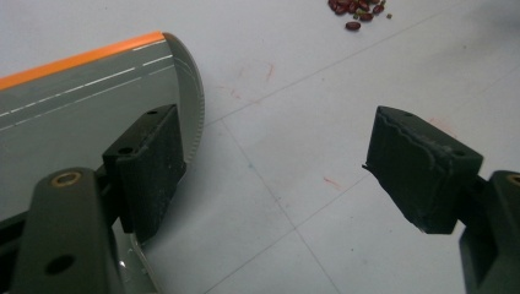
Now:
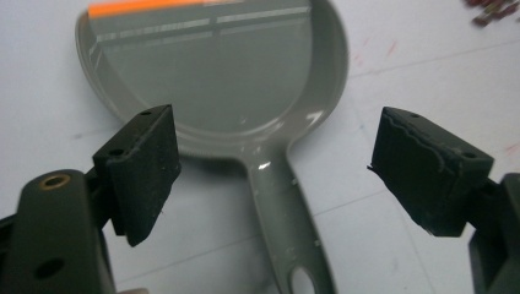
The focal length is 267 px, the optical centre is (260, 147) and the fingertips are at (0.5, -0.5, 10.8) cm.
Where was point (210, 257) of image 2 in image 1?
out of view
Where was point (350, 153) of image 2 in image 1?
[241, 201]
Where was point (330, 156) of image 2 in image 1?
[218, 210]
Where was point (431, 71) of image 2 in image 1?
[315, 85]
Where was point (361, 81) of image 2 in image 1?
[242, 115]
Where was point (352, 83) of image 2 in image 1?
[232, 120]
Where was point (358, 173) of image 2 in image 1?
[256, 221]
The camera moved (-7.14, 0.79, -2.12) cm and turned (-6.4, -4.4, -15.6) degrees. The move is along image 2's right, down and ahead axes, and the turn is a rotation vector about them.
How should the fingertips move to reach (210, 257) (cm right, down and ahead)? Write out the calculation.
Match in image 1: out of view, so can't triangulate
Depth ≈ 16.2 cm
Right of the camera = (x − centre x) × depth / focal length = (210 − 260) × 16.2 / 267 = -3.0 cm
Down from the camera = (y − centre y) × depth / focal length = (257 − 147) × 16.2 / 267 = 6.7 cm
From the fingertips = (right, down, depth) − fingertips = (-3.0, 6.7, 16.2) − (0.5, -0.5, 10.8) = (-3.5, 7.2, 5.4) cm
Between the fingers? no
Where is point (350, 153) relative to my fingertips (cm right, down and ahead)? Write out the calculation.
Match in image 1: (241, 201)
Lens distortion: small
With the camera's turn undone = (241, 201) rotated by (6.4, 4.4, 15.6) degrees = (252, 167)
Parallax in x = 252 − 350 = -98 px
Pixels from centre = 252 − 260 = -8 px
Depth = (focal length × move right − pixels from centre × move ahead) / parallax = (267 × (-7.14) − (-8) × (-2.12)) / (-98) = (-1906.38 − 16.96) / (-98) = -1923.34 / (-98) = 19.6 cm
Right of the camera = (x − centre x) × depth / focal length = (350 − 260) × 19.6 / 267 = 6.6 cm
Down from the camera = (y − centre y) × depth / focal length = (153 − 147) × 19.6 / 267 = 0.4 cm
From the fingertips = (right, down, depth) − fingertips = (6.6, 0.4, 19.6) − (0.5, -0.5, 10.8) = (6.1, 0.9, 8.8) cm
Between the fingers? no
